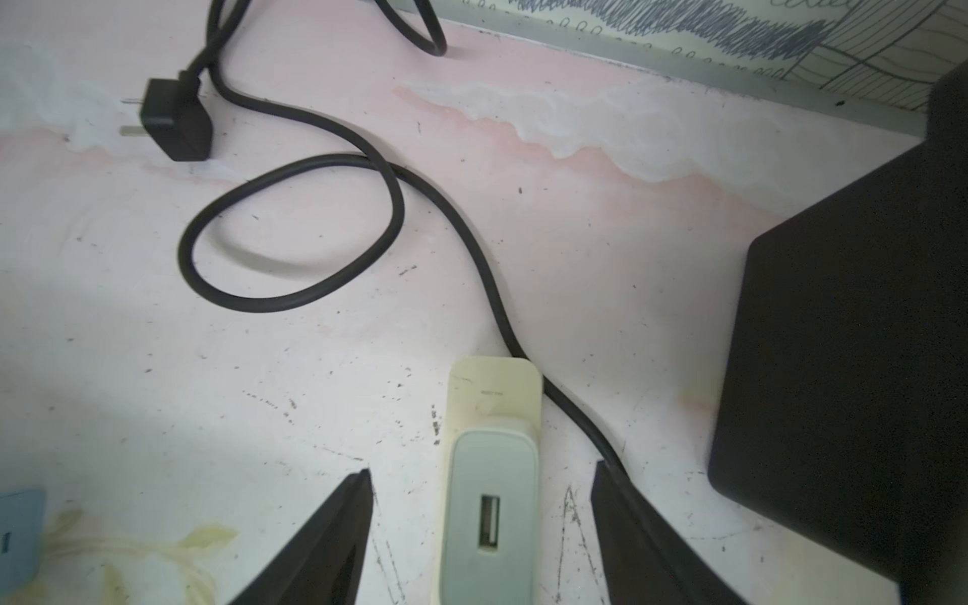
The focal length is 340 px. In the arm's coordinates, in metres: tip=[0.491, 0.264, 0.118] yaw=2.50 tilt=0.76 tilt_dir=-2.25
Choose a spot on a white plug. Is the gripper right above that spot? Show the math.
White plug: at (493, 512)
Spot straight below the gripper: (481, 489)
Gap right in the image: about 0.004 m
Gap up in the image: about -0.006 m
Image right, in the arm's axes = (cos(yaw), sin(yaw)) = (cos(2.50), sin(2.50)) = (-0.801, 0.598)
Image up, in the arm's axes = (-sin(yaw), cos(yaw)) = (-0.598, -0.801)
Move = gap right * image right + gap up * image up = 0.004 * (-0.801, 0.598) + (-0.006) * (-0.598, -0.801) = (0.000, 0.007) m
New position = tip + move = (0.491, 0.264) + (0.000, 0.007) = (0.491, 0.271) m
Length of the move = sqrt(0.000^2 + 0.007^2) = 0.007 m
Lined up (within 0.02 m)? 0.007 < 0.02, so yes
